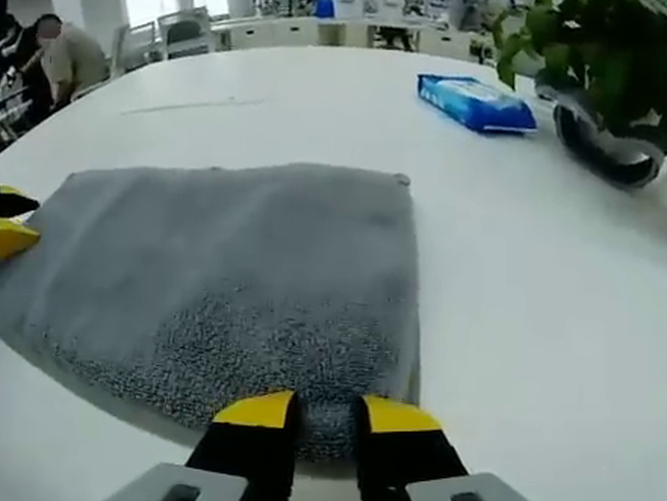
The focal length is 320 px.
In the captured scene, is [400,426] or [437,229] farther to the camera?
[437,229]

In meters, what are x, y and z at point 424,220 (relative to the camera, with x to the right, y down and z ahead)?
(0.063, -0.021, 0.214)

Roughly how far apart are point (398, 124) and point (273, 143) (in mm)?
145

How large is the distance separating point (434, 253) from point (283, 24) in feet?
8.763

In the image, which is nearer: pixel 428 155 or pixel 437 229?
pixel 437 229

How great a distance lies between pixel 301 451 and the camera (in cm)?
9.8

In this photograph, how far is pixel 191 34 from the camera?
2037mm

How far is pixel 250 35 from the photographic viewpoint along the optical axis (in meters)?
2.123

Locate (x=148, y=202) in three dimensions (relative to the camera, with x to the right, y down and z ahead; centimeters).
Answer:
(-12.7, -3.3, 19.3)

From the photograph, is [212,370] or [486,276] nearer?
[212,370]

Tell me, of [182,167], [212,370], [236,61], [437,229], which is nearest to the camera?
[212,370]

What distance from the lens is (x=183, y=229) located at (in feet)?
0.565

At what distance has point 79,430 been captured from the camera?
9.9 centimetres

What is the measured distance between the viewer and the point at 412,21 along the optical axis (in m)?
2.213

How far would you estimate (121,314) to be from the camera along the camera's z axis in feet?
0.416

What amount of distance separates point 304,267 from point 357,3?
10.413ft

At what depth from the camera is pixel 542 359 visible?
134 millimetres

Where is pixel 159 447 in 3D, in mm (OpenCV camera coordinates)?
(-73, 85, 103)

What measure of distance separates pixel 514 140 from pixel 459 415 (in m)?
0.349

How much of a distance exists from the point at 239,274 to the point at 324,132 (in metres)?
0.230

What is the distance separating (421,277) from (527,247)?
0.090 meters

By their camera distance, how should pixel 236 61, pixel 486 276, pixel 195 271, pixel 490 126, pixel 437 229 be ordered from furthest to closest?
pixel 236 61 > pixel 490 126 > pixel 437 229 > pixel 486 276 > pixel 195 271

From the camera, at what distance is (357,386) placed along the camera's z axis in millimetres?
108
